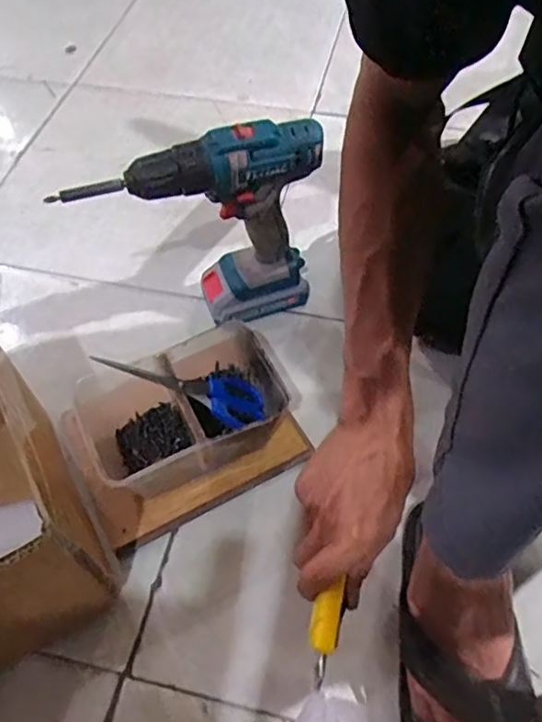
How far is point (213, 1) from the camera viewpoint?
108.2cm

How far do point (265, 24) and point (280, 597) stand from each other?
0.978 meters

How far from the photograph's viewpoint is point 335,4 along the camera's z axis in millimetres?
1061

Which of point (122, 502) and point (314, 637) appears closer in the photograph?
point (314, 637)

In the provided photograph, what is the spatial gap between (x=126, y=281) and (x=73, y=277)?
66 millimetres

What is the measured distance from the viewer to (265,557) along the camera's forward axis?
0.524m

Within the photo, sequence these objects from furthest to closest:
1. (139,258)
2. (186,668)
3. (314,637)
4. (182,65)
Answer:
(182,65) → (139,258) → (186,668) → (314,637)

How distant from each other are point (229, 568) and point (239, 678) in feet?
0.286

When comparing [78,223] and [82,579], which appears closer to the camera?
[82,579]

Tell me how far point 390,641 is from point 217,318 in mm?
369

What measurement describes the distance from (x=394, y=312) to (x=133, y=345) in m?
0.360

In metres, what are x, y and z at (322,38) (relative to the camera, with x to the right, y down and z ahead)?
(0.090, -0.560, 1.029)

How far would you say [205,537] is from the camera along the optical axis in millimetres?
540

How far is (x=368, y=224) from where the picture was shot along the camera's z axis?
0.417 m

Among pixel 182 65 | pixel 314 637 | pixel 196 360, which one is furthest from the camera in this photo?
pixel 182 65

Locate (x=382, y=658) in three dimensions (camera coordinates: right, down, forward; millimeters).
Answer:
(90, 240, 477)

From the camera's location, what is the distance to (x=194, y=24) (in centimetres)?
103.9

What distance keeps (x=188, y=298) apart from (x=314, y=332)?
15.9 centimetres

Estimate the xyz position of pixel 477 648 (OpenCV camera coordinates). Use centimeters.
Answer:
(14.7, 20.5, 42.1)

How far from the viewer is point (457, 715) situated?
1.379 ft

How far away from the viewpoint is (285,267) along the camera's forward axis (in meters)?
0.653

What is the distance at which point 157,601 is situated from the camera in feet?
1.684

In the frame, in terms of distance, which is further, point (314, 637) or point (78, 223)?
point (78, 223)
